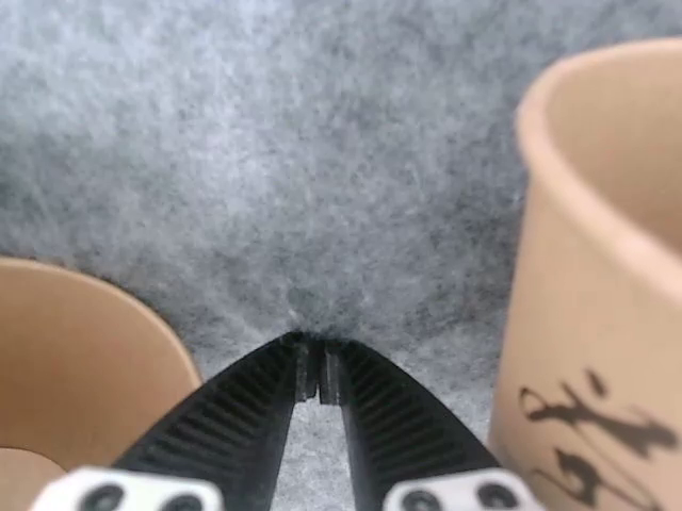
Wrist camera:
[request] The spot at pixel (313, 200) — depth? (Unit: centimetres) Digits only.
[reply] 16.5
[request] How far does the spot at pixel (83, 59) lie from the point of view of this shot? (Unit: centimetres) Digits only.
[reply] 14.0
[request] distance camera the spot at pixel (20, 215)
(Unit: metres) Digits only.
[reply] 0.167
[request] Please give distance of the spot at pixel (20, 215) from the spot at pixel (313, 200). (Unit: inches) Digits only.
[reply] 4.0
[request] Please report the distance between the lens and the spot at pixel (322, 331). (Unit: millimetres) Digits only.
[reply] 193
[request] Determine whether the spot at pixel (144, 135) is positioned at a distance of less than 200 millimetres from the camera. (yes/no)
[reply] yes
